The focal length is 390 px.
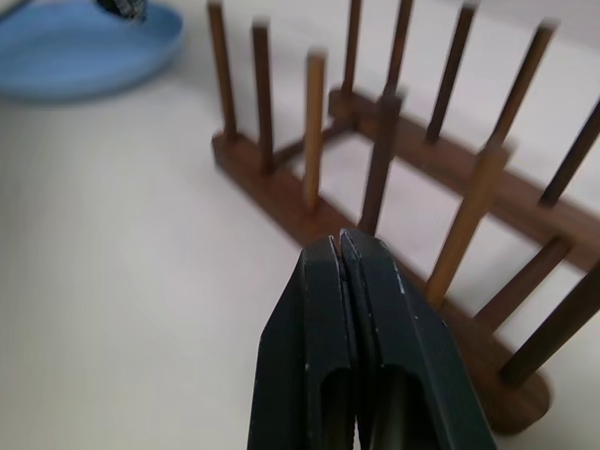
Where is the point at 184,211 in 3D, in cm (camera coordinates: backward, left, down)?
(-22.9, 6.7, -0.8)

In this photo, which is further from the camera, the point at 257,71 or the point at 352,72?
the point at 352,72

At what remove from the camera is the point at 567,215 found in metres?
0.202

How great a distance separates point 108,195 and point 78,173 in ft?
0.108

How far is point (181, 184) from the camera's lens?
24.4 cm

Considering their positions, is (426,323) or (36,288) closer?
(426,323)

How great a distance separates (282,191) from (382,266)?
147mm

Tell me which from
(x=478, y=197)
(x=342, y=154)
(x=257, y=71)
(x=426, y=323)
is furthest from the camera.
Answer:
(x=342, y=154)

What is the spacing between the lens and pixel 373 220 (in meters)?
0.163

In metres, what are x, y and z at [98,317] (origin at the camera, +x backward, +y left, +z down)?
(-0.181, 0.093, 0.043)

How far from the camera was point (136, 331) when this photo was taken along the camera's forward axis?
17.6 cm

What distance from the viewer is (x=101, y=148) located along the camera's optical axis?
26.8 cm

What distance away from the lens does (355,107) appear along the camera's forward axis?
27.4cm

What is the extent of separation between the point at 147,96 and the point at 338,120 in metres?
0.155

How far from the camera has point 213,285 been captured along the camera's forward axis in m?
0.194

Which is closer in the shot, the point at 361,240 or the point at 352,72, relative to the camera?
the point at 361,240

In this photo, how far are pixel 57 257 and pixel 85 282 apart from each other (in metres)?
0.026

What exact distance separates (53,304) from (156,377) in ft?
0.221

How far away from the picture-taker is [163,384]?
160 millimetres

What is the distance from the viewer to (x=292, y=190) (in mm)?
217

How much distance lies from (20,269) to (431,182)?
9.20 inches

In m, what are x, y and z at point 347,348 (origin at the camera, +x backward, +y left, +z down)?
(-0.061, -0.007, 0.019)

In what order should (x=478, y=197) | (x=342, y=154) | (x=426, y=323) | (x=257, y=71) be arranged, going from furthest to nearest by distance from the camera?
1. (x=342, y=154)
2. (x=257, y=71)
3. (x=478, y=197)
4. (x=426, y=323)
